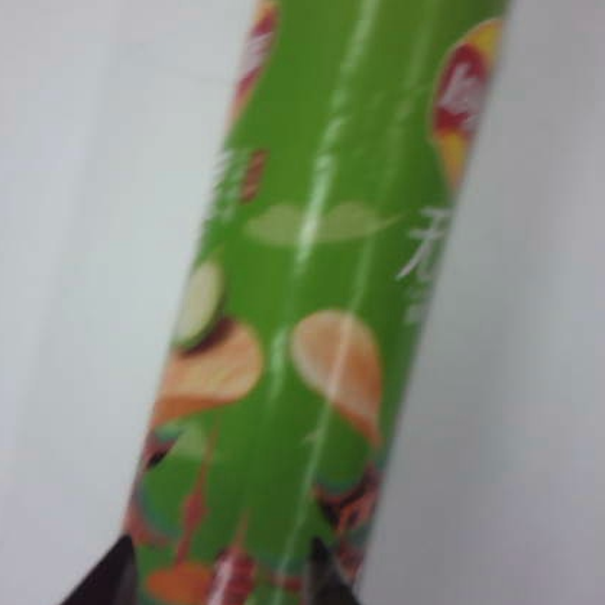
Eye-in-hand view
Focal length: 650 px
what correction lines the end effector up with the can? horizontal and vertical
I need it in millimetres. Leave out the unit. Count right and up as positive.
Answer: (30, 56)
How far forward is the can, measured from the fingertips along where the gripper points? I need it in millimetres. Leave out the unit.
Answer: 102
